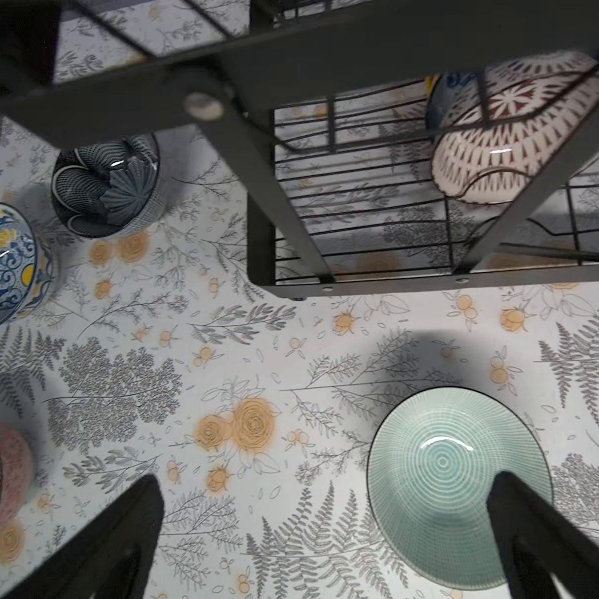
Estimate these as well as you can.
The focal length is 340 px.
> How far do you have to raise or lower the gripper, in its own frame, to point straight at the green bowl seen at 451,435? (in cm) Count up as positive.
-12.1
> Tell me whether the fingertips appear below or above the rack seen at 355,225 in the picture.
below
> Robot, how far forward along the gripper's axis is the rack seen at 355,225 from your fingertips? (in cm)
24.4
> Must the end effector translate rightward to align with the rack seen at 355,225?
yes
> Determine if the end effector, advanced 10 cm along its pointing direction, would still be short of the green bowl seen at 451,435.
yes
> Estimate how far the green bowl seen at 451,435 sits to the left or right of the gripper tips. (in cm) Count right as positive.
10.1
